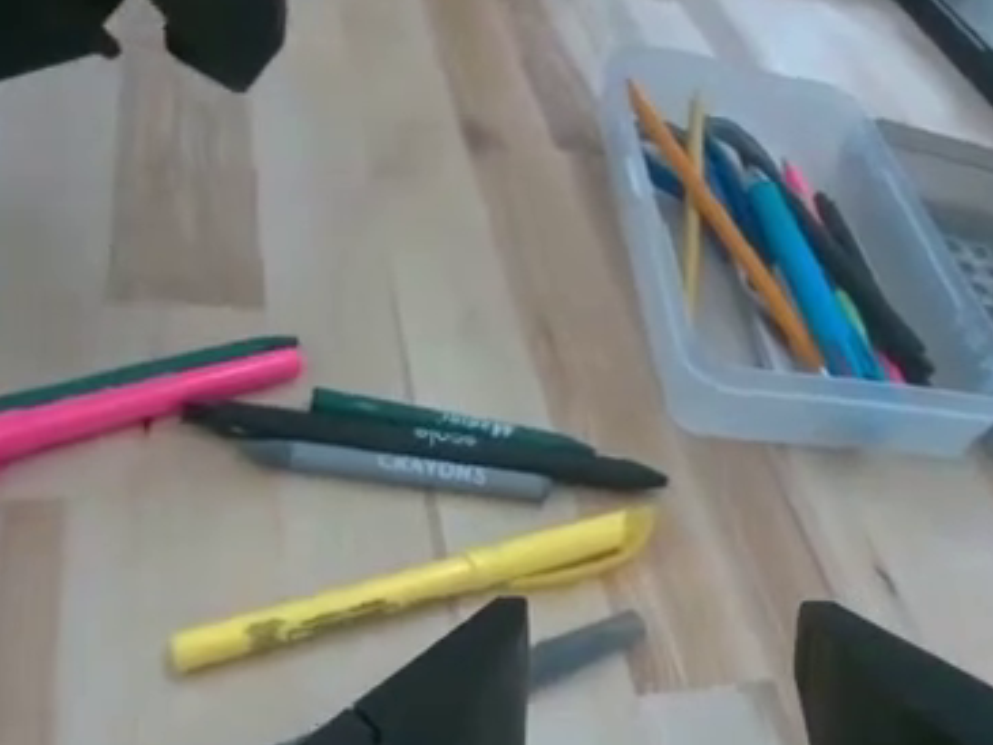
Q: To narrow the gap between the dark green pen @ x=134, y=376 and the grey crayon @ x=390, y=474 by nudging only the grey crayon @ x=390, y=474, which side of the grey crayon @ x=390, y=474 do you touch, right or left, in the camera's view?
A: right
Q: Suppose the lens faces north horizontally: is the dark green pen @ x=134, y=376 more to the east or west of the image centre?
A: west
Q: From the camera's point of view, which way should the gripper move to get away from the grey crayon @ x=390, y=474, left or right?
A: right
